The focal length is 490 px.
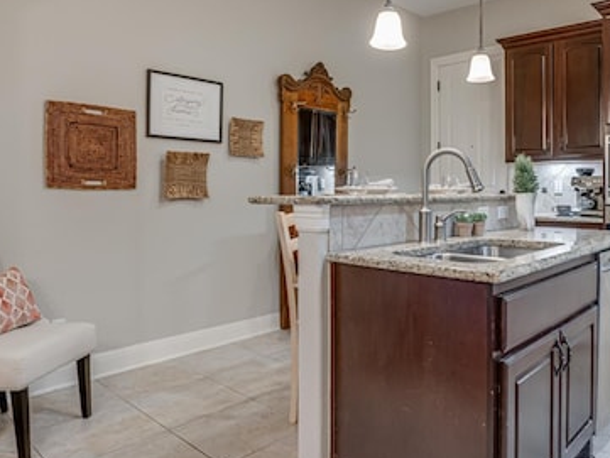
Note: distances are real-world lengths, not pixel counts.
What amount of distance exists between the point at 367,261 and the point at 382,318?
0.65 feet

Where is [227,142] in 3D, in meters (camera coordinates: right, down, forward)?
(-0.56, -0.66, 3.85)

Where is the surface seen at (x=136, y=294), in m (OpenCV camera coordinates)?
(-1.07, 0.42, 3.54)

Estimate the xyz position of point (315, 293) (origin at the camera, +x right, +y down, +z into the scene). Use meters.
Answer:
(0.05, 0.23, 1.85)

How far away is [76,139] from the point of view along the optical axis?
3196 mm

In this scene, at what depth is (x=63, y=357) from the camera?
2.60 metres

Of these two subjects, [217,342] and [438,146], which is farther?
[438,146]

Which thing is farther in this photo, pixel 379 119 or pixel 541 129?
pixel 379 119

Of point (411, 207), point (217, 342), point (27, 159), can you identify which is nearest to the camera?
point (411, 207)

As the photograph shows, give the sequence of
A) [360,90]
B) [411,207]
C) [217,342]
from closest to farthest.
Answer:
[411,207] < [217,342] < [360,90]

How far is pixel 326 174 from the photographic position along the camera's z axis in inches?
175

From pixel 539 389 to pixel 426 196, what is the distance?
88cm

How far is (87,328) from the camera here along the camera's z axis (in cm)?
279

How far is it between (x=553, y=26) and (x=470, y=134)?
4.39 ft

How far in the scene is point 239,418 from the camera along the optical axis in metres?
2.72

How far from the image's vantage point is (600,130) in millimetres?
3666

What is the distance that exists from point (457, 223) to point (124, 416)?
1979mm

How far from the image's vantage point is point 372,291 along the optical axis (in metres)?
1.69

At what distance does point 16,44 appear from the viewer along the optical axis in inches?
118

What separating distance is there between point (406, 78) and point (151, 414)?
4.06m

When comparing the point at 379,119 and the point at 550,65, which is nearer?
the point at 550,65

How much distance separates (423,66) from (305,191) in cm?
235

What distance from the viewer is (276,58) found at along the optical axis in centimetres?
410
